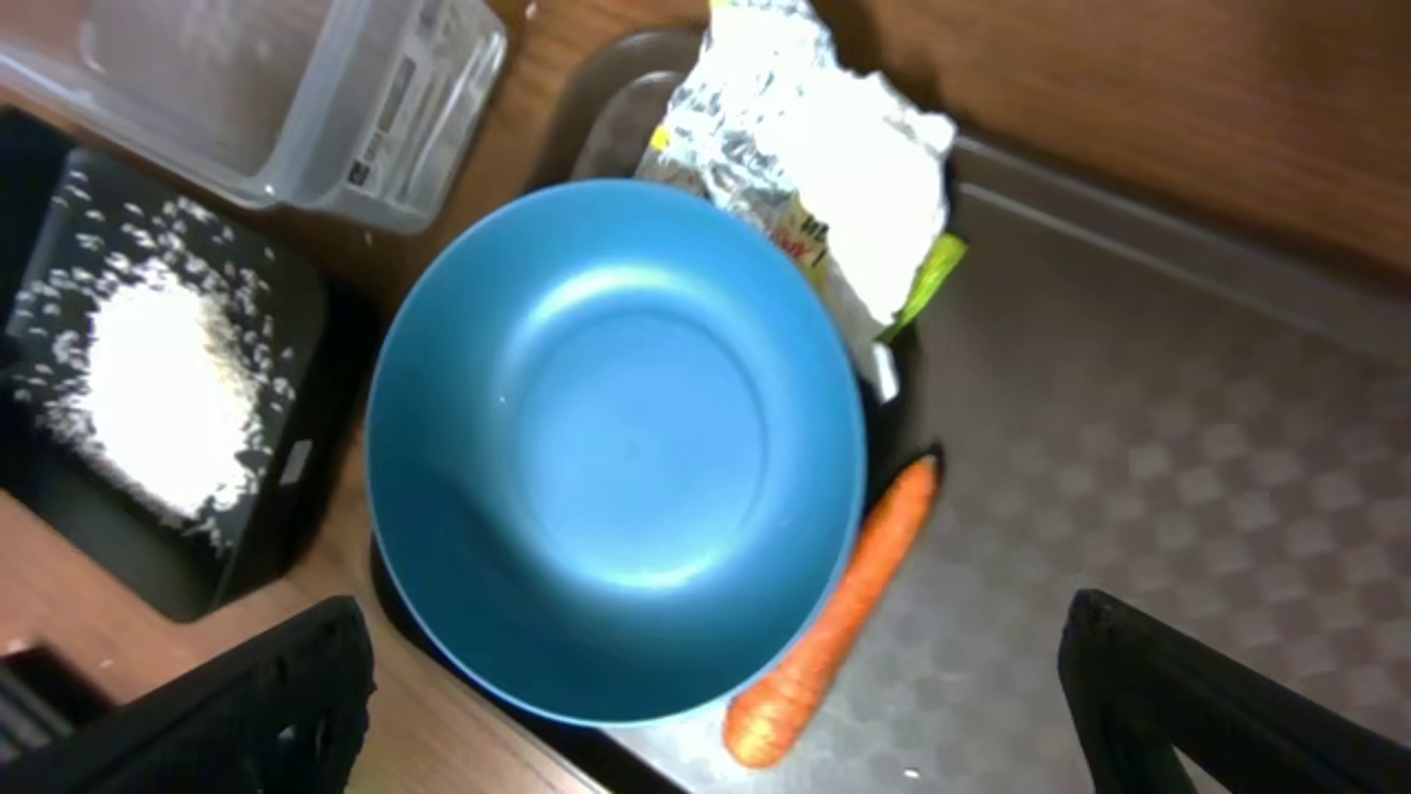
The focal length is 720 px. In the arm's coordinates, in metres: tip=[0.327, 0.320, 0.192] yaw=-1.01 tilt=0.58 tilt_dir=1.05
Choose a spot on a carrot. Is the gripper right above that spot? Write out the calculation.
Carrot: pixel (772, 713)
Spot straight below the gripper: (834, 530)
Offset right in the picture ~ -0.026 m
Offset up in the picture ~ -0.069 m
Picture right, in the arm's axes = (cos(yaw), sin(yaw)) = (cos(-1.01), sin(-1.01)) = (0.532, -0.847)
Picture up, in the arm's axes = (-sin(yaw), cos(yaw)) = (0.847, 0.532)
Move = offset right * picture right + offset up * picture up = -0.026 * (0.532, -0.847) + (-0.069) * (0.847, 0.532) = (-0.072, -0.015) m
New position = tip + move = (0.327, 0.320) + (-0.072, -0.015) = (0.255, 0.305) m
Length of the move = sqrt((-0.072)**2 + (-0.015)**2) = 0.074 m
Lined up (within 0.02 m)? 0.074 >= 0.02, so no
